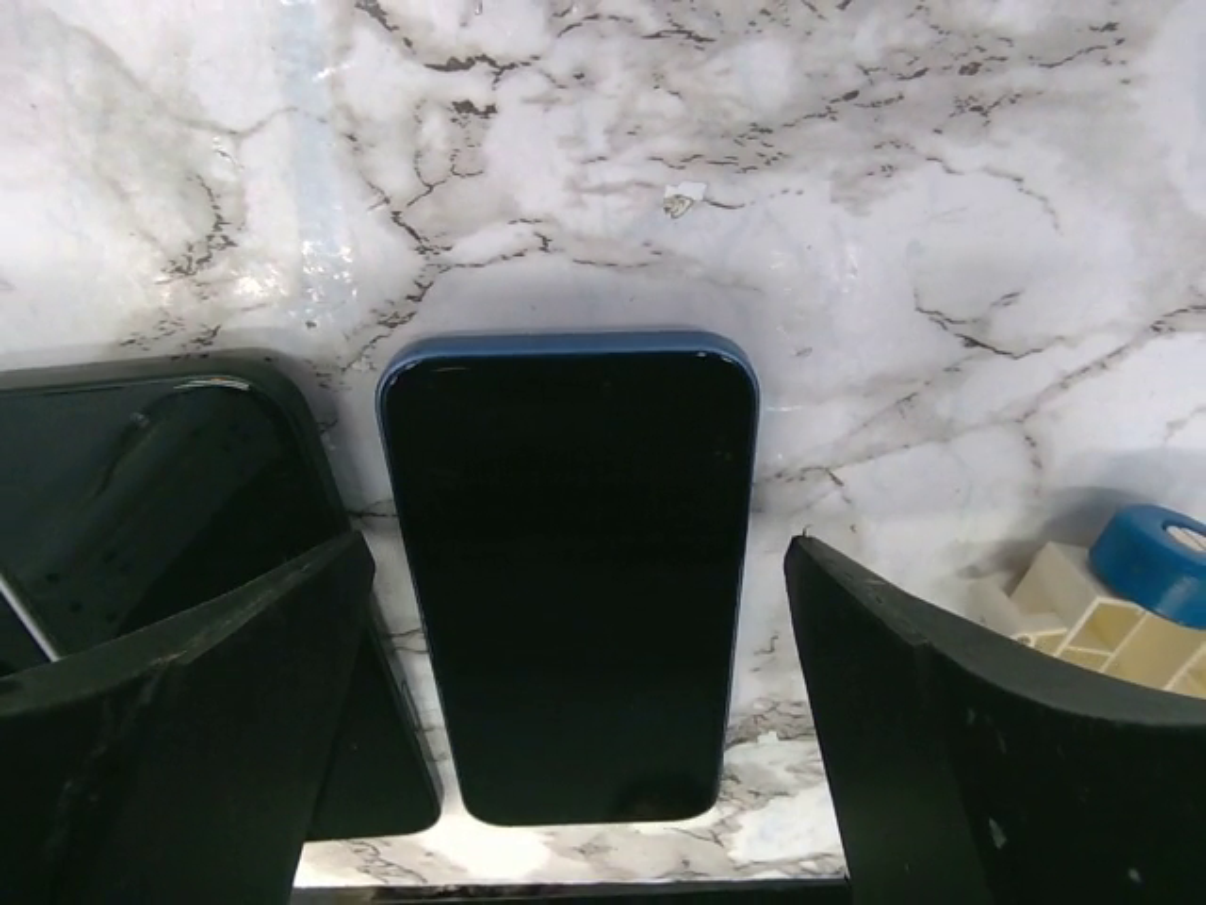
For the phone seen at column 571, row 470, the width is 7.0 cm.
